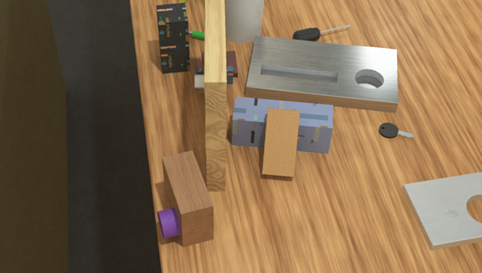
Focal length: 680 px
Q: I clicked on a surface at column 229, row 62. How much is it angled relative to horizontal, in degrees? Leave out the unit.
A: 0
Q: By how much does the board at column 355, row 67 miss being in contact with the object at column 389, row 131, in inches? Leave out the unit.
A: 1.0
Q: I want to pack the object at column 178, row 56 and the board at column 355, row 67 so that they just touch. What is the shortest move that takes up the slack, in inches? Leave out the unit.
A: 3.5
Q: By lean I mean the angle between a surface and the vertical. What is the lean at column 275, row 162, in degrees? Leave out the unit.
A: 40
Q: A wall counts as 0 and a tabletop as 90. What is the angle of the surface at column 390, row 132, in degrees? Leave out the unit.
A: 90
